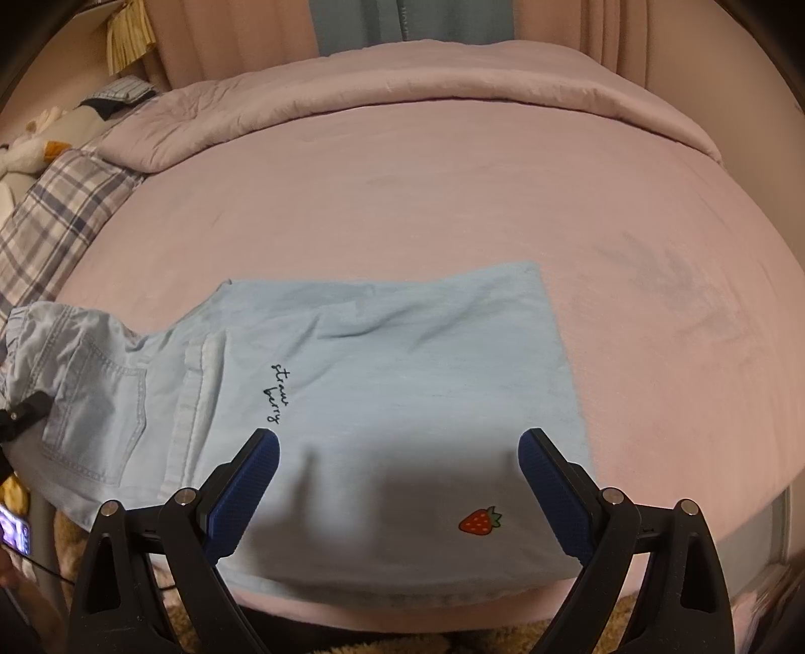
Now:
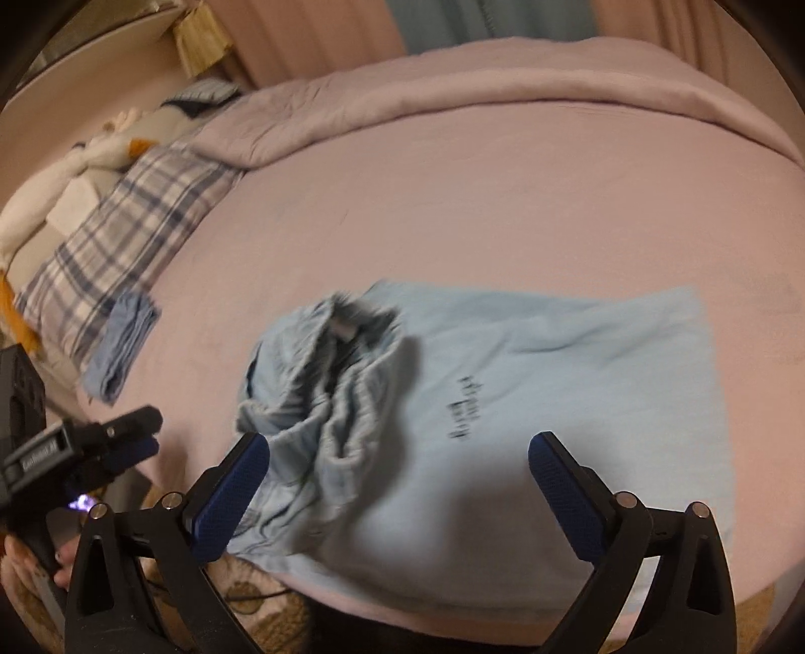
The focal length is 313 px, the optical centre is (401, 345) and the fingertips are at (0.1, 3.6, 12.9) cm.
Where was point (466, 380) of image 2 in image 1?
[275, 368]
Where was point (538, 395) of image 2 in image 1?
[345, 379]
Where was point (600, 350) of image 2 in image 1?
[409, 331]
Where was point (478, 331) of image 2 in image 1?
[291, 319]
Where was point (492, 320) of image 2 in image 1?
[306, 310]
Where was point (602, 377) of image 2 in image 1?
[414, 359]
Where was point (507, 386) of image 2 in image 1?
[316, 372]
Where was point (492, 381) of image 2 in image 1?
[300, 368]
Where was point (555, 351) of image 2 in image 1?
[363, 335]
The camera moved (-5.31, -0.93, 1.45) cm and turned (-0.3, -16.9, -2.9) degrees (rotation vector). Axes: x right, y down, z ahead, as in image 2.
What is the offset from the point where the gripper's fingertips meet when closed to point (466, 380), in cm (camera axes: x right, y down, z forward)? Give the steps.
Match in image 1: (275, 368)
Lens distortion: small
With the camera's turn undone = (275, 368) rotated by (0.3, 16.9, 2.9) degrees = (373, 361)
Parallax in x = 373 - 466 = -93 px
Pixels from centre = 373 - 401 = -28 px
Depth = (focal length * move right - pixels from centre * move ahead) / parallax = (313 * (-5.31) - (-28) * 1.45) / (-93) = (-1662.03 - (-40.6)) / (-93) = -1621.43 / (-93) = 17.4 cm
Right of the camera = (x - centre x) * depth / focal length = (466 - 401) * 17.4 / 313 = 3.6 cm
Down from the camera = (y - centre y) * depth / focal length = (380 - 345) * 17.4 / 313 = 1.9 cm
Offset = (right, down, depth) - fingertips = (3.6, 1.9, 17.4) - (0.1, 3.6, 12.9) = (3.5, -1.7, 4.5) cm
Would the fingertips close on that exact spot? no
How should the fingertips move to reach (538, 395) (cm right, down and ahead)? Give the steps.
Match in image 1: (345, 379)
Lens distortion: too large to triangulate
Estimated depth: about 15.2 cm
Right of the camera: about 7.2 cm
Down from the camera: about 2.6 cm
Offset = (right, down, depth) - fingertips = (7.2, 2.6, 15.2) - (0.1, 3.6, 12.9) = (7.1, -1.0, 2.3) cm
Would the fingertips close on that exact spot? no
